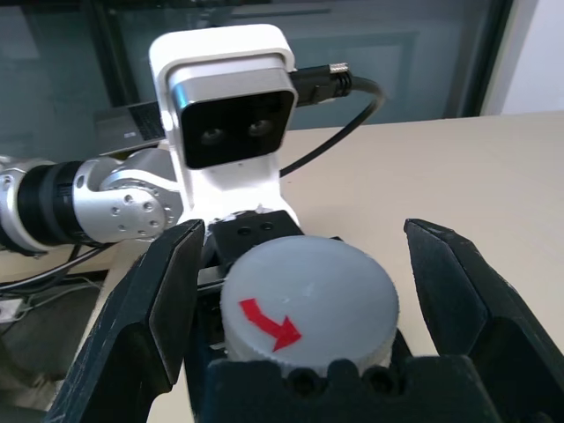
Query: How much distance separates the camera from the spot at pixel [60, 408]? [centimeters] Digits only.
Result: 6.1
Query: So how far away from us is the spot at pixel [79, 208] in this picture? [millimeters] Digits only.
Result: 217
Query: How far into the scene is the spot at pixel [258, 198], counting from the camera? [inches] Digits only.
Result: 6.8
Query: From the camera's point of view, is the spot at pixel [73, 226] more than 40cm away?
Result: no
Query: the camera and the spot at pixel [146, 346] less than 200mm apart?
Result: yes
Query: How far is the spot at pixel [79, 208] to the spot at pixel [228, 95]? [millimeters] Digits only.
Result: 149
